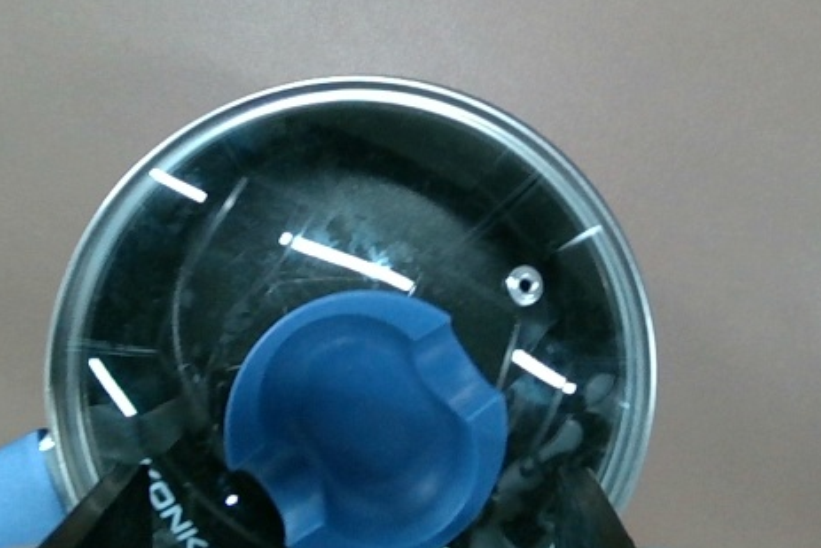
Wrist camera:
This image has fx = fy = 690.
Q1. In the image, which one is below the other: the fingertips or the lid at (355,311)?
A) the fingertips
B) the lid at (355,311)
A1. A) the fingertips

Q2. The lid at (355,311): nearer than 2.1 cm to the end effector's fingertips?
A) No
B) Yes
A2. A) No

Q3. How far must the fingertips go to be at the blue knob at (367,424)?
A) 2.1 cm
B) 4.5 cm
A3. A) 2.1 cm

